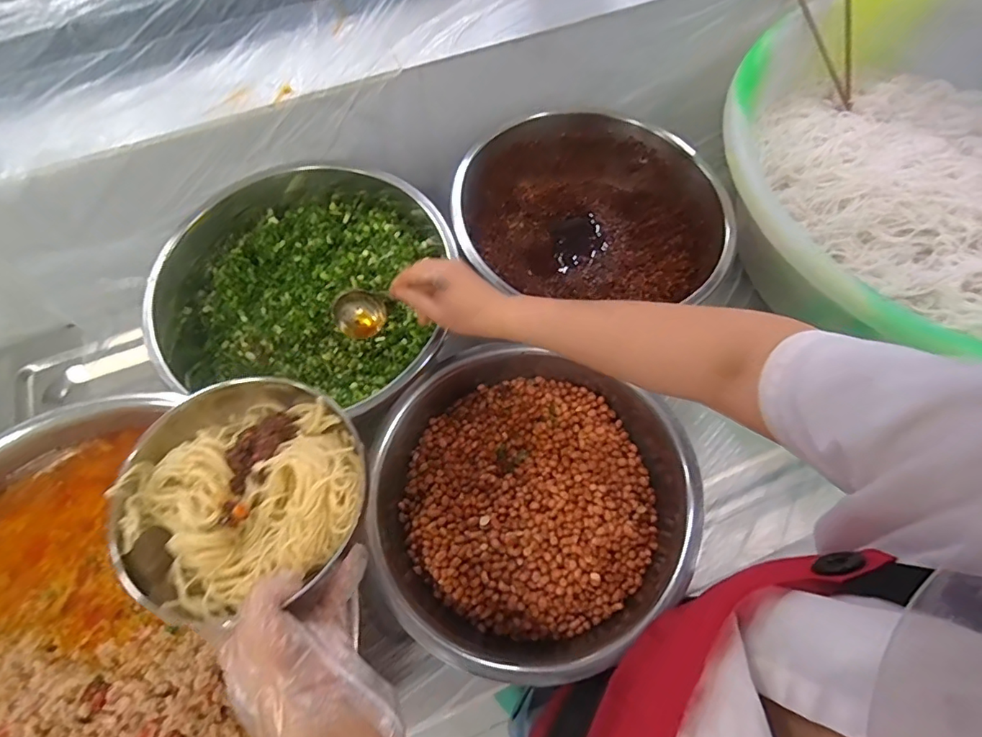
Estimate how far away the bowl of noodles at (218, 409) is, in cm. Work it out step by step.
Endpoints: (109, 504), (364, 504)
Real size: about 19.0 cm
Size in pixels = 364 - 109 = 255 px
Focal length: about 510 px
Depth = focal length * real size / size in pixels = 510 * 19.0 / 255 = 38.0 cm
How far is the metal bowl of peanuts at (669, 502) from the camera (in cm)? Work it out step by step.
Endpoints: (533, 347), (533, 685)
Real size: about 37.4 cm
Size in pixels = 685 - 347 = 338 px
Depth = focal length * real size / size in pixels = 510 * 37.4 / 338 = 56.4 cm
